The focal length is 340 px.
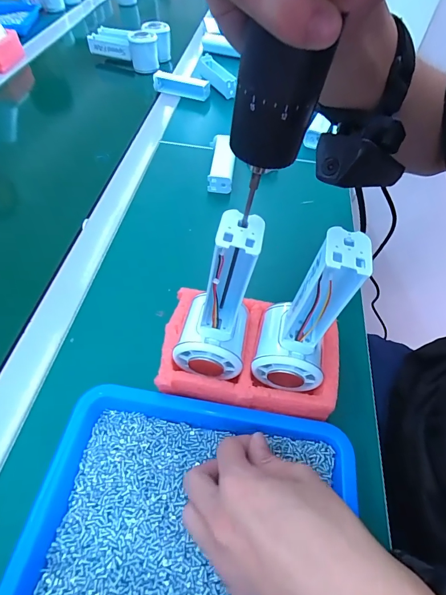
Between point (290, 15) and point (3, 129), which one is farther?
point (3, 129)

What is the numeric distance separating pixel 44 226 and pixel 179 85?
90.0 cm

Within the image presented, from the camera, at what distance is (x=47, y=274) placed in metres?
1.35

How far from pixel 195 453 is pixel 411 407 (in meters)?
0.25

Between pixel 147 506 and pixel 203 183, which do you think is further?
pixel 203 183

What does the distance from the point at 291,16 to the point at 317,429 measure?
0.830ft

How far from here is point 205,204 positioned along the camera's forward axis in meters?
0.48

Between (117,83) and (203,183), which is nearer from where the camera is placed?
(203,183)

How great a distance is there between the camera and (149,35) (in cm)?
68.3

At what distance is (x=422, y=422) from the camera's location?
1.112 feet

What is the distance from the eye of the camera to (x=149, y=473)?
0.26 meters

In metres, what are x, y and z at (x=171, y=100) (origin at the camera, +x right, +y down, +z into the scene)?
(-0.098, -0.380, 0.647)

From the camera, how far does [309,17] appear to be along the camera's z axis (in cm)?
9.8

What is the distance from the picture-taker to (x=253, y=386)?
26.2cm

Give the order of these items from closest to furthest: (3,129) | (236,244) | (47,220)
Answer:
(236,244)
(3,129)
(47,220)

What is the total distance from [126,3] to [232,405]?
51.70 inches

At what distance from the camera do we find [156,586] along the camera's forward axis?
21.7 centimetres

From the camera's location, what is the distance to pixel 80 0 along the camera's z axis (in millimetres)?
1023

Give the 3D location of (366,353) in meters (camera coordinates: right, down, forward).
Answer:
(0.126, 0.049, 0.295)

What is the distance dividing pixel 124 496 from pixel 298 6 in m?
0.29

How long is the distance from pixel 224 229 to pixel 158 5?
1959mm

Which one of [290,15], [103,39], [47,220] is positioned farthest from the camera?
[47,220]

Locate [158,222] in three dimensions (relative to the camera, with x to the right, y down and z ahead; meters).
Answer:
(-0.087, -0.100, 0.448)
